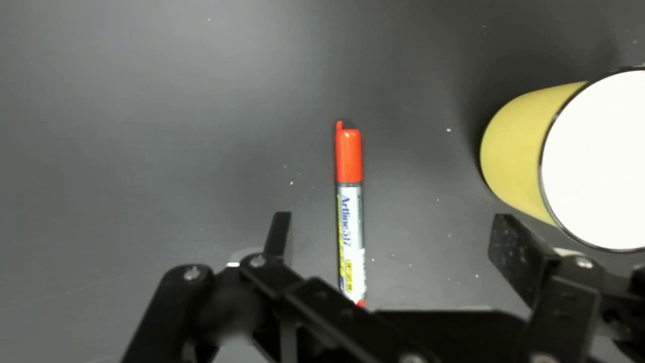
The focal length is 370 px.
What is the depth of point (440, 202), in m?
0.283
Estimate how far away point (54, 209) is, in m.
0.274
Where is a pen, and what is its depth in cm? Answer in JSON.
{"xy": [352, 285], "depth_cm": 27.4}
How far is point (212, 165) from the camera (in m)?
0.273
